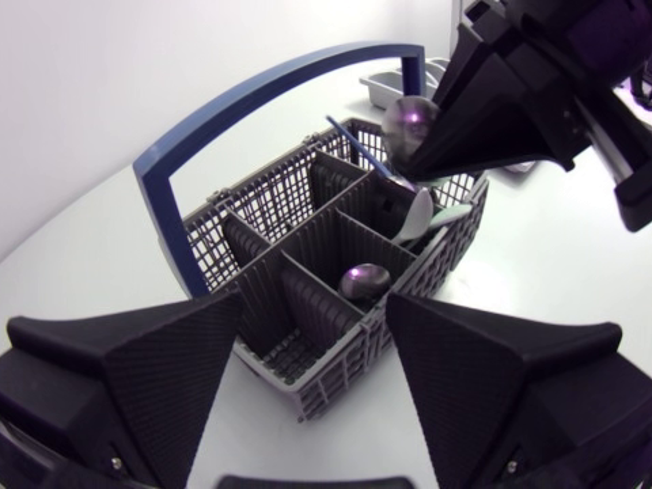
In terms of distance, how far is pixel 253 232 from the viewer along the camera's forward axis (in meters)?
0.21

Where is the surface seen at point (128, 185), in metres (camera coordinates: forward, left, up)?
(0.467, 0.357, 0.101)

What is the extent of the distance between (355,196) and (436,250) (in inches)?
3.02

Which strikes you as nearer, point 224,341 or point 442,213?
point 224,341

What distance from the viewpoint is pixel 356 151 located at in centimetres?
30.2

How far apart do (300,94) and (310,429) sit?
25.71 inches

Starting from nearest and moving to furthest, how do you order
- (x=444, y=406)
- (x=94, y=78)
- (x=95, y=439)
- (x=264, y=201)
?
(x=95, y=439), (x=444, y=406), (x=264, y=201), (x=94, y=78)

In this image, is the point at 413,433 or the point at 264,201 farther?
the point at 264,201

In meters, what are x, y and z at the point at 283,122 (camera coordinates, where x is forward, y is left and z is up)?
(0.550, 0.081, 0.231)

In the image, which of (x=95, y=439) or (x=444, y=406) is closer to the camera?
(x=95, y=439)

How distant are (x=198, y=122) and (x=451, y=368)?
0.389 feet

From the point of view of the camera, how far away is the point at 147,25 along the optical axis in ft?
1.30

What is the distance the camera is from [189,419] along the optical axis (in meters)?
0.07

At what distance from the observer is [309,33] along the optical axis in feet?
2.17

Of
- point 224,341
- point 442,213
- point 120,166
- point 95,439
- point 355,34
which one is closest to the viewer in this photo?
point 95,439

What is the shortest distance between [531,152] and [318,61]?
4.33 inches

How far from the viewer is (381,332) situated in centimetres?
17.6

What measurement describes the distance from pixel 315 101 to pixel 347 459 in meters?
0.62

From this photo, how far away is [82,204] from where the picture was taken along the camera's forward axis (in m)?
0.45

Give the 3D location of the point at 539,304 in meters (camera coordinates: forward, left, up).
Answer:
(0.260, -0.222, -0.067)

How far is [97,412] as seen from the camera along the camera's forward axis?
35 mm

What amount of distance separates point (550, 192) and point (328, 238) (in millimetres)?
368

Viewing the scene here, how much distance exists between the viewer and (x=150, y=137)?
537 millimetres
